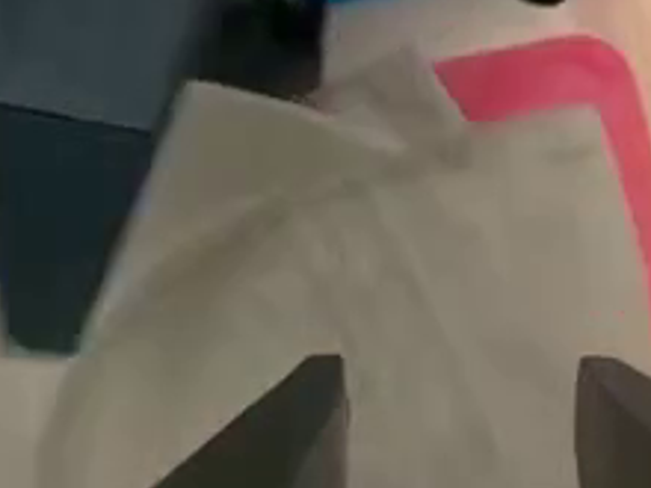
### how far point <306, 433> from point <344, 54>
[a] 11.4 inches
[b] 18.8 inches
a

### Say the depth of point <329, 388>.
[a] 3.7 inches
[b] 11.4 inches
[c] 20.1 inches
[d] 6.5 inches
a

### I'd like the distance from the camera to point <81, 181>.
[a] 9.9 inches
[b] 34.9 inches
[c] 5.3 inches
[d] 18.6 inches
c

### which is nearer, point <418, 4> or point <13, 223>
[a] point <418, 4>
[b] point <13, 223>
b

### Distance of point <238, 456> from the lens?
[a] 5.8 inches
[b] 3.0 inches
b

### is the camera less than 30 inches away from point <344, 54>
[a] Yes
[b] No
a

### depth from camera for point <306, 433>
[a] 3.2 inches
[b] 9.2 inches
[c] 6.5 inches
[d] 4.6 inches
a

